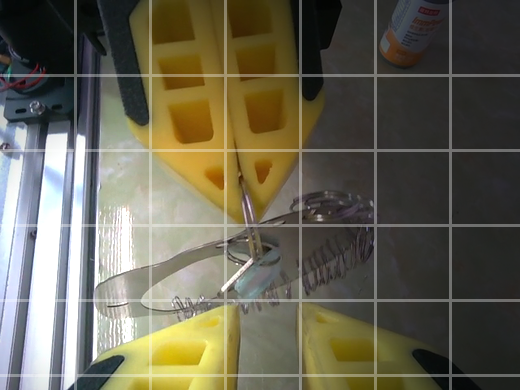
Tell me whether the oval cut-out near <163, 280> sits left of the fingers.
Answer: Yes.
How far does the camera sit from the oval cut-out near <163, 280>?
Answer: 268 mm.
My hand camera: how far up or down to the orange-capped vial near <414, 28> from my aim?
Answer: 94 mm up.
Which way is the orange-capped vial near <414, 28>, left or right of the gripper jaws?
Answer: Right.
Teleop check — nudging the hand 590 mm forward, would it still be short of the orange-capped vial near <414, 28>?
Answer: No.
